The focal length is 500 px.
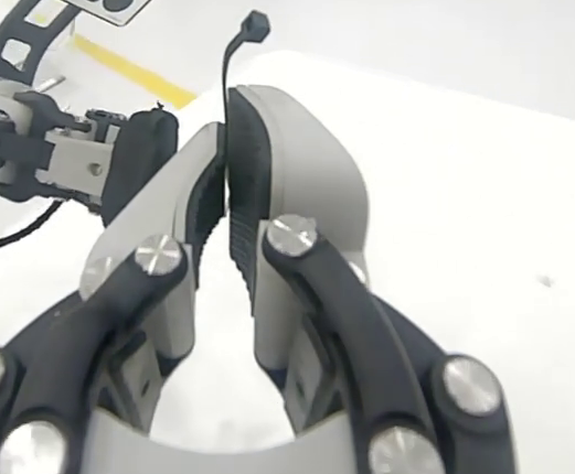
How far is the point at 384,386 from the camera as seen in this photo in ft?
0.244

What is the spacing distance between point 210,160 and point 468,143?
0.462 metres

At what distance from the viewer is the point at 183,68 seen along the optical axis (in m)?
2.305

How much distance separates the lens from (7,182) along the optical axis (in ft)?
0.661

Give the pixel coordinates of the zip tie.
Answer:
[255,28]

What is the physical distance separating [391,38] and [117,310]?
2102 mm

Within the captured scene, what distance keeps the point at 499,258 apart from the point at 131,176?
0.330 m

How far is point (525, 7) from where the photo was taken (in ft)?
6.008

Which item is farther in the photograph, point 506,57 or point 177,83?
point 177,83

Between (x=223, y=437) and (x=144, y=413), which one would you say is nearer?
(x=144, y=413)

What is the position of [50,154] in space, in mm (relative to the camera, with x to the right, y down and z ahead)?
(-98, -34, 190)

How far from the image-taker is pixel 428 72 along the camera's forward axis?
68.78 inches

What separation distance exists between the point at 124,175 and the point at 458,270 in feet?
1.034

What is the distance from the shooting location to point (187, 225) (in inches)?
3.71

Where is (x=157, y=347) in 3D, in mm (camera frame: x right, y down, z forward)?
(-23, 18, 87)

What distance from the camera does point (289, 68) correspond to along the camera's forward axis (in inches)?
28.12

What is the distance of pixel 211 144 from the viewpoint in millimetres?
111

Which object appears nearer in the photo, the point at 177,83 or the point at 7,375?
the point at 7,375
